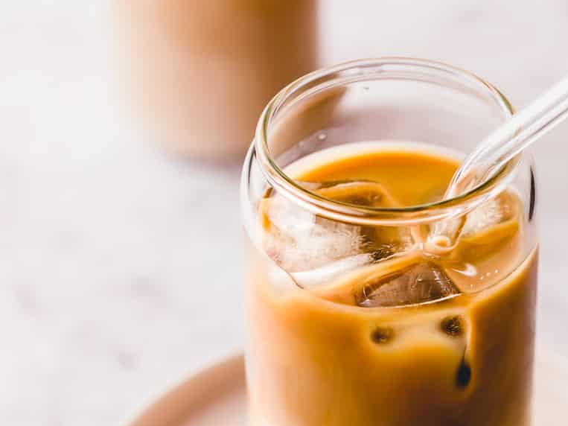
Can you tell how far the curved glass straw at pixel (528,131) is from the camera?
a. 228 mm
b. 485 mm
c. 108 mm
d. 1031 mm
b. 485 mm
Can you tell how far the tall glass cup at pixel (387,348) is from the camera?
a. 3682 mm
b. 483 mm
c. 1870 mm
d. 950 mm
b. 483 mm
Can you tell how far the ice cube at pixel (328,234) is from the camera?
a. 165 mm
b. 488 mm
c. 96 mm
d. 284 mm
b. 488 mm
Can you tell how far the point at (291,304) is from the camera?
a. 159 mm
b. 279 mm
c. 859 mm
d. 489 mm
d. 489 mm
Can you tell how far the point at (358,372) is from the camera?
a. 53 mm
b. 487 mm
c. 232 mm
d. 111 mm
b. 487 mm
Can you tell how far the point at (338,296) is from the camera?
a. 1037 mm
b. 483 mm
b. 483 mm
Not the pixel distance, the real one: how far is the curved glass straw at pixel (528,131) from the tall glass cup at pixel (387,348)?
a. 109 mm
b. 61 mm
b. 61 mm
